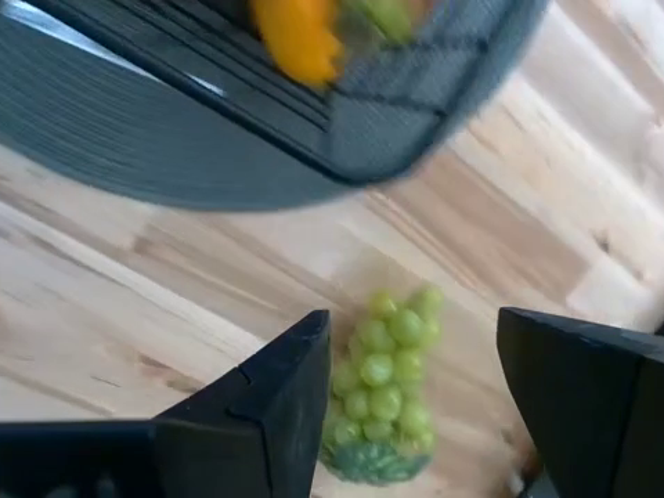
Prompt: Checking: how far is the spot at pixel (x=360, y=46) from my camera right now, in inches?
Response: approx. 7.3 inches

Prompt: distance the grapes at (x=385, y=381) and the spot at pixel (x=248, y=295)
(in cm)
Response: approx. 9.9 centimetres

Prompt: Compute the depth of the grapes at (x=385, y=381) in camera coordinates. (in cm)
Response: approx. 24.3 centimetres

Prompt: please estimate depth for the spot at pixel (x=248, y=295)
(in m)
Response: approx. 0.281 metres

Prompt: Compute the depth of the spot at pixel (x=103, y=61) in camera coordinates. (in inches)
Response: approx. 9.2 inches

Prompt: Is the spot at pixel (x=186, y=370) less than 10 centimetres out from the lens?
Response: no

